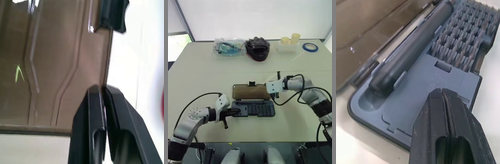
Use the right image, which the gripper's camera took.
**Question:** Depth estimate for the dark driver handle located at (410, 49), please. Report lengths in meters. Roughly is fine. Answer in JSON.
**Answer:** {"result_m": 0.12}

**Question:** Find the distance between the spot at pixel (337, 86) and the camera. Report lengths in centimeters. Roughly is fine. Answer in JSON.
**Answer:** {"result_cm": 11}

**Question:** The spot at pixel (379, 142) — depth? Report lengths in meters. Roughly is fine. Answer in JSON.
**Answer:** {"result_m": 0.10}

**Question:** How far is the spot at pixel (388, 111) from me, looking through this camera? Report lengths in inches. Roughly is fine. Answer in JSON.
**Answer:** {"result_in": 4}

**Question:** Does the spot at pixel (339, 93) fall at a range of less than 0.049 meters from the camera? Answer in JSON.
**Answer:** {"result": false}

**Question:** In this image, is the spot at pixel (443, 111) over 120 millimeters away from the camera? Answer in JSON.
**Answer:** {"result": false}

